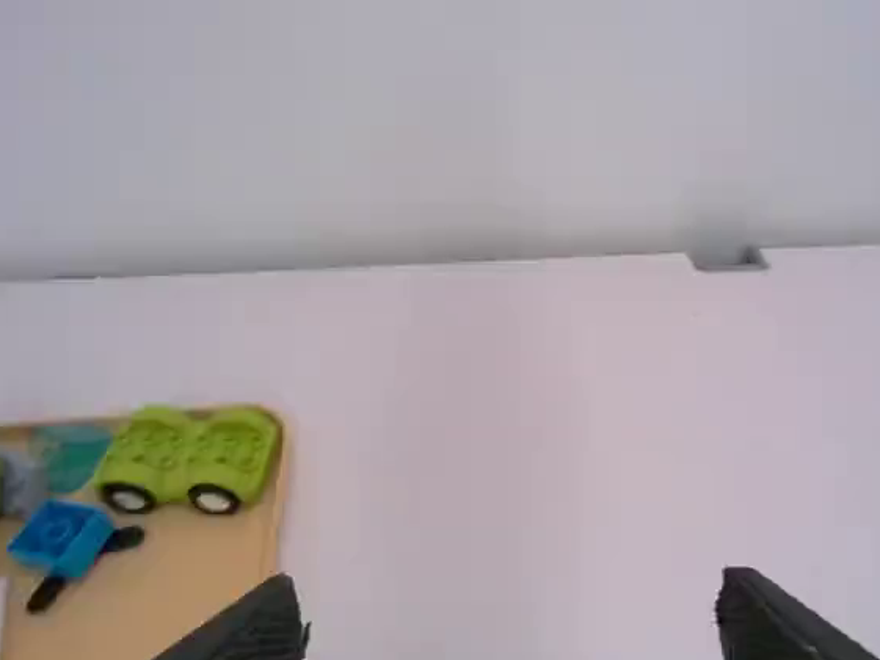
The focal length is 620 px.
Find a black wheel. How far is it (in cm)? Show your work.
Pixel: (207, 497)
Edge pixels: (190, 499), (239, 499)
Span in the image = 239 − 190 = 49 px
True span ≈ 2.8 cm
Distance = focal length × true span / span in the image = 620 × 2.8 / 49 = 35.4 cm
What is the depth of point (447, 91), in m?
0.457
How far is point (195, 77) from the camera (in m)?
0.432
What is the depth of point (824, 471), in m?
0.382
